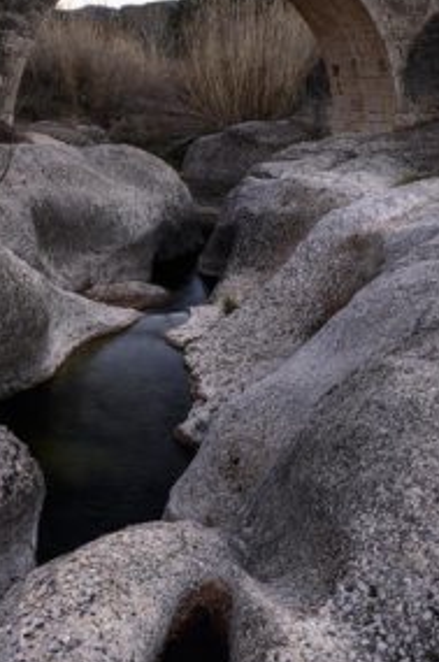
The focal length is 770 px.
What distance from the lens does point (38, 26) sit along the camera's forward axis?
10.2 meters

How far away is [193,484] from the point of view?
4.12m

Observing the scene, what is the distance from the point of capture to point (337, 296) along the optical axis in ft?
19.8

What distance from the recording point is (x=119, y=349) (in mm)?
7131

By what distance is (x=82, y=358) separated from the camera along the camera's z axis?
682cm

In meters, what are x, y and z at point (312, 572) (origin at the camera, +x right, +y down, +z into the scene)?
(0.30, 0.80, 2.50)

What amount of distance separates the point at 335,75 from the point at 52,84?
5.84 metres

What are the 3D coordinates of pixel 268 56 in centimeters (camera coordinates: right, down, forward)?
(97, -559, 1637)

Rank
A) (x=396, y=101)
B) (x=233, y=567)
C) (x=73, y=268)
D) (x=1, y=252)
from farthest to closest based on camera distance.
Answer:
(x=396, y=101) → (x=73, y=268) → (x=1, y=252) → (x=233, y=567)

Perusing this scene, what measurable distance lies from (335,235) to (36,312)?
8.33 ft

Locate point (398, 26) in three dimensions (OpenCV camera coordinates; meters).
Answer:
(3.00, -5.11, 13.66)

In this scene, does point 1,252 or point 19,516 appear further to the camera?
point 1,252

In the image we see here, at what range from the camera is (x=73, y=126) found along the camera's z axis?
44.1ft

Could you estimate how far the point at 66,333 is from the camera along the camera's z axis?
6.86 metres

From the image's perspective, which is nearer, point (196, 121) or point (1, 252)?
point (1, 252)

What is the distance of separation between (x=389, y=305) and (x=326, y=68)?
1149 centimetres

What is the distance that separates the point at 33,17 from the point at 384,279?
720cm

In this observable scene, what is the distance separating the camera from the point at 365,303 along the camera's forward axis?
466cm

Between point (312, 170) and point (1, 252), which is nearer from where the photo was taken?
point (1, 252)

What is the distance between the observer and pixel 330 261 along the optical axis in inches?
249

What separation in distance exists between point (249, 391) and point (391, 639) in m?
2.77

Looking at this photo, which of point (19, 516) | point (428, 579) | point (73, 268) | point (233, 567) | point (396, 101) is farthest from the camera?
point (396, 101)

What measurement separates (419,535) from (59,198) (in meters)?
7.01
